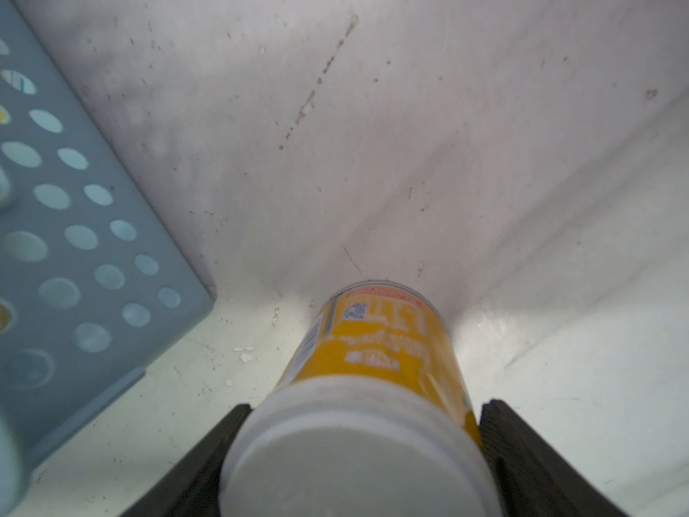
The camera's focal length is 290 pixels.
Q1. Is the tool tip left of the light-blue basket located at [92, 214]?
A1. nope

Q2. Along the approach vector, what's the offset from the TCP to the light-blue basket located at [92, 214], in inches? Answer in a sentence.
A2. The forward offset of the light-blue basket located at [92, 214] from the gripper's fingertips along the approach axis is 1.4 in.

